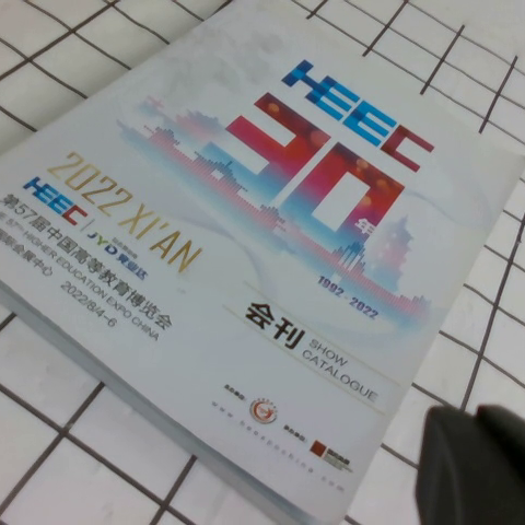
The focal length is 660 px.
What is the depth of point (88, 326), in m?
0.272
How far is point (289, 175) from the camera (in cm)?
35.7
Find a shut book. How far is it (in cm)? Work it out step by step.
Pixel: (219, 252)
Edge pixels: (93, 97), (424, 357)
Size in pixels = sqrt((424 - 93)^2 + (357 - 97)^2) = 421 px
Real size ≈ 21.0 cm
Depth = focal length * real size / size in pixels = 660 * 21.0 / 421 = 32.9 cm
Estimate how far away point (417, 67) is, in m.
0.480
